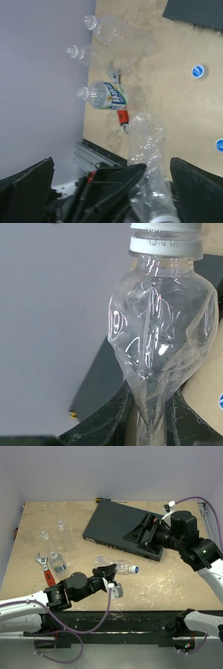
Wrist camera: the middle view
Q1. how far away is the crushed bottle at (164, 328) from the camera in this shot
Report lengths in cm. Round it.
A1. 11 centimeters or so.

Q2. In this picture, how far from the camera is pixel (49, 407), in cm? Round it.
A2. The depth is 73 centimeters.

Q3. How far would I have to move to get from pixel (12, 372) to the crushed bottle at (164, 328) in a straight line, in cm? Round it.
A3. Close to 64 centimeters.

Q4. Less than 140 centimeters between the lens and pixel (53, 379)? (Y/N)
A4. Y

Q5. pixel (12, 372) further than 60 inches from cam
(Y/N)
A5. N

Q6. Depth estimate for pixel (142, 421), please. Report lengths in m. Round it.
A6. Looks like 0.11 meters.

